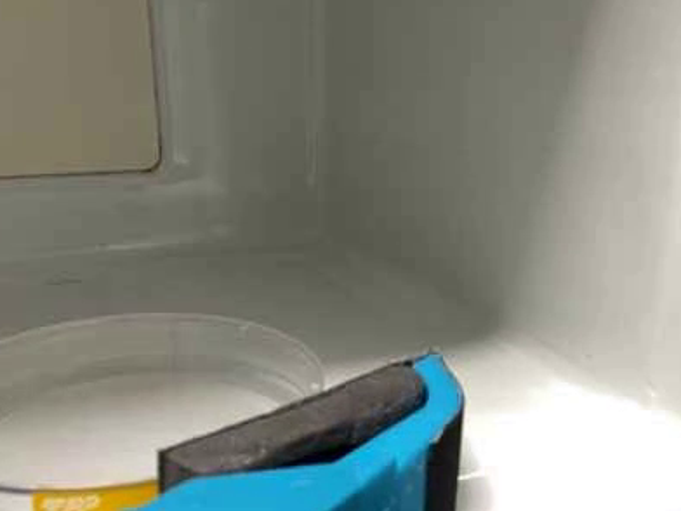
Weighing the spot at pixel (329, 202) against the incubator @ (558, 230) for camera distance, the nearer is the incubator @ (558, 230).
As the crow flies, the incubator @ (558, 230) to the spot at pixel (329, 202) is 18.2 centimetres.
Between the spot at pixel (226, 23) and the spot at pixel (622, 461), the distance is 26.6 centimetres.
The distance of the spot at pixel (671, 242) from the spot at pixel (390, 252) is about 16.2 centimetres.
Of the spot at pixel (390, 252) and the spot at pixel (671, 242), the lower depth value goes to the spot at pixel (671, 242).
The camera's distance to the spot at pixel (223, 54) comes out to 36.8 centimetres.
